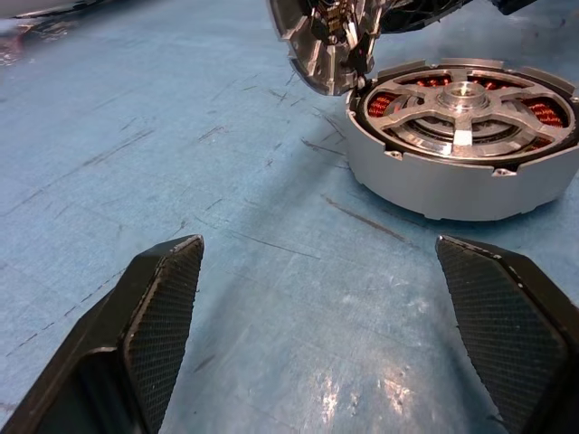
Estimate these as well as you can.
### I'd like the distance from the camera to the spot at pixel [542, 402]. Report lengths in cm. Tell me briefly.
That's 6cm.

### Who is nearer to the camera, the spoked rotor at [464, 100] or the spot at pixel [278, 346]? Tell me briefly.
The spot at pixel [278, 346].

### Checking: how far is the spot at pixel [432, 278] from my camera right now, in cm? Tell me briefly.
Depth: 13cm.

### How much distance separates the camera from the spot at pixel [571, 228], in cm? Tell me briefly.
Roughly 14cm from the viewpoint.

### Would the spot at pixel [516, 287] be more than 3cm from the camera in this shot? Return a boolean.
true

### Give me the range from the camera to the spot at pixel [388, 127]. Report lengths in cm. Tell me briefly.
Roughly 14cm from the viewpoint.

